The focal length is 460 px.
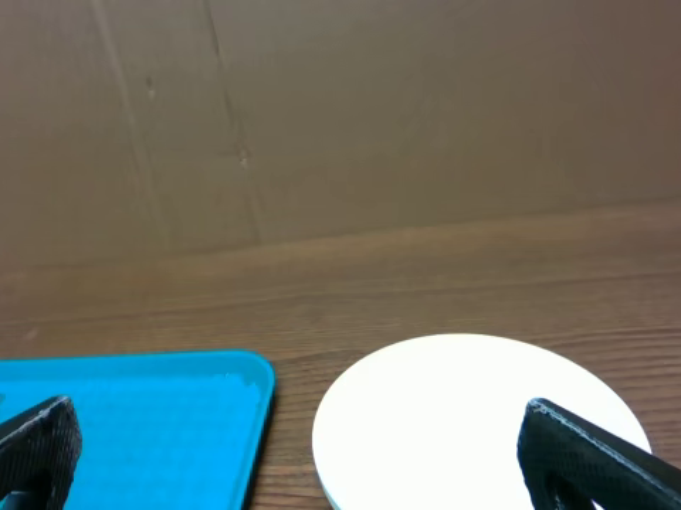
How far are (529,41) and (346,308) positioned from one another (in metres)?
0.346

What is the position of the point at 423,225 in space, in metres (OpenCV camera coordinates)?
(0.105, -0.037, 0.607)

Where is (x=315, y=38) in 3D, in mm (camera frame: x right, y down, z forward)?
(-30, -251, 530)

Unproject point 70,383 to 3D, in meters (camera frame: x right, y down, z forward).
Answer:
(-0.252, 0.120, 0.406)

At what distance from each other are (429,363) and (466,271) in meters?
0.166

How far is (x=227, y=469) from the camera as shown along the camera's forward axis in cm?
30.1

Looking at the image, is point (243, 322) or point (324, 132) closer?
point (243, 322)

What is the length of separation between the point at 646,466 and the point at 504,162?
538 mm

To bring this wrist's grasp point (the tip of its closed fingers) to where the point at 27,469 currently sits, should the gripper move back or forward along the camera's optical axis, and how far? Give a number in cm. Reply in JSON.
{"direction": "back", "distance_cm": 2.1}

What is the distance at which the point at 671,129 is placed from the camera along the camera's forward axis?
0.534 metres

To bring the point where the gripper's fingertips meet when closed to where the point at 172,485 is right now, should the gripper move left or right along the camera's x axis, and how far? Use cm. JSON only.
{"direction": "left", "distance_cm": 10.2}

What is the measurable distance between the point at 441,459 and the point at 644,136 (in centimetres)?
45.1

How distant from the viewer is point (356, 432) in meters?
0.310

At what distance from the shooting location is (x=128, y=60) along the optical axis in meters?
0.556

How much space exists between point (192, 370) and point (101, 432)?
86 mm

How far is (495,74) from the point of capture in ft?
1.726

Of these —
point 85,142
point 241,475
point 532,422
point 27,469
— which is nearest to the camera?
point 27,469

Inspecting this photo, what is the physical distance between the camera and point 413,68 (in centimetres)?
53.3

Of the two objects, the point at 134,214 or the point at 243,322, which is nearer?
the point at 243,322

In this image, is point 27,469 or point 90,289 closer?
point 27,469

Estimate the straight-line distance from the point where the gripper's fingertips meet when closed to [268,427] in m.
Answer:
0.260

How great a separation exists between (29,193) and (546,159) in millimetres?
704

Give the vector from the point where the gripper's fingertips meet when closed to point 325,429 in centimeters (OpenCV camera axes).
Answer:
(-0.1, 7.8, 20.2)

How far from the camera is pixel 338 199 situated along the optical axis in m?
0.606

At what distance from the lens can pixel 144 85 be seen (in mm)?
568

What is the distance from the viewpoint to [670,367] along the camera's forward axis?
33.5cm

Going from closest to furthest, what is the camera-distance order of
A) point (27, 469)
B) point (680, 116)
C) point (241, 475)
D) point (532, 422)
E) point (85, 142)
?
point (27, 469) → point (532, 422) → point (241, 475) → point (680, 116) → point (85, 142)
